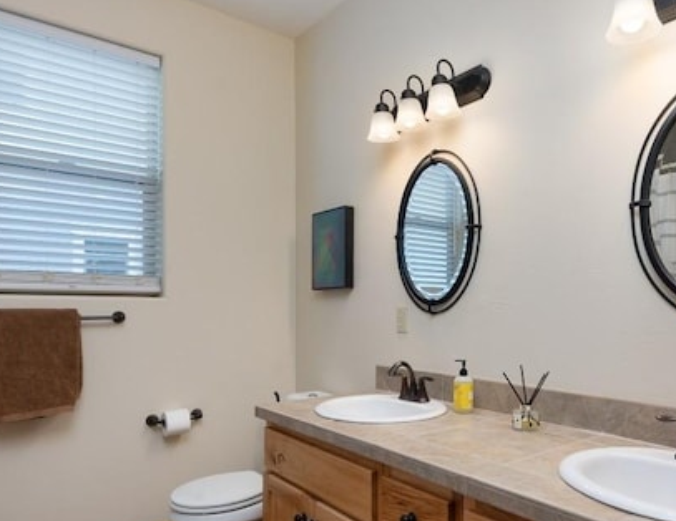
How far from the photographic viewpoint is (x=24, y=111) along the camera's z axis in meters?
2.16

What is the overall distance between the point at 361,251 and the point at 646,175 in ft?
4.05

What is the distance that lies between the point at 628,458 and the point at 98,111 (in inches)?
96.6

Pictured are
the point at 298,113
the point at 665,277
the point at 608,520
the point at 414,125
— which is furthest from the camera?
the point at 298,113

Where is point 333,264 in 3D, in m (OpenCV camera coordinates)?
(-0.03, 0.03, 2.48)

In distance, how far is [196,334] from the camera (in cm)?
252

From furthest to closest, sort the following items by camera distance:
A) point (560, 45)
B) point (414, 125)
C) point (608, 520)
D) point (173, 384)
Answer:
point (173, 384), point (414, 125), point (560, 45), point (608, 520)

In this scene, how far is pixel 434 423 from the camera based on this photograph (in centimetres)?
157

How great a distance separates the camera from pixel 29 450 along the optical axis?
6.71 feet

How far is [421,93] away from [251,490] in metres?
1.82

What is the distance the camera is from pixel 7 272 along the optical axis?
2.06 m

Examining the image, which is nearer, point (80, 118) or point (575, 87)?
point (575, 87)

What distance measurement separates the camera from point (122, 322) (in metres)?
2.30

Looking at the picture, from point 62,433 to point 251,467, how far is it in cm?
98

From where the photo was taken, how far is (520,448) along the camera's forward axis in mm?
1292

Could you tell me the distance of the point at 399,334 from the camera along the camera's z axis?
215 centimetres

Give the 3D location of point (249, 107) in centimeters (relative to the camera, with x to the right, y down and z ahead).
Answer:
(-49, -84, 279)

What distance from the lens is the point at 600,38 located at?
5.04 ft

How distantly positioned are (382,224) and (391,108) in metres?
0.51

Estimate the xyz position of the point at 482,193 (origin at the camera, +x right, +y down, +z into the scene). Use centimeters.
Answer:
(52, -24, 186)

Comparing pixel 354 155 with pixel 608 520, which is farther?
pixel 354 155

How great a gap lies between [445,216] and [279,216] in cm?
115

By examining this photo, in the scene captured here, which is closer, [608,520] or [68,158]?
[608,520]
